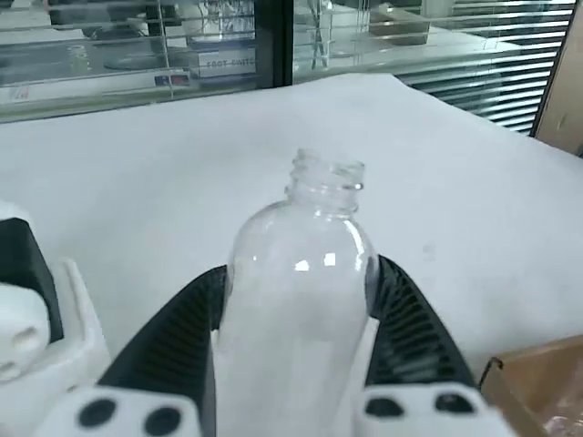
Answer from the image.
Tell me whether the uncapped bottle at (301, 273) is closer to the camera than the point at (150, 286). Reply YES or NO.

YES

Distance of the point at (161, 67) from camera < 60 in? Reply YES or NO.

YES

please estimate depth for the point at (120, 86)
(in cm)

62.6

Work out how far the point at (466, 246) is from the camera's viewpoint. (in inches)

13.2

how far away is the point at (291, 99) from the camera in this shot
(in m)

0.589

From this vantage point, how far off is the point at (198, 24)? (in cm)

63.1

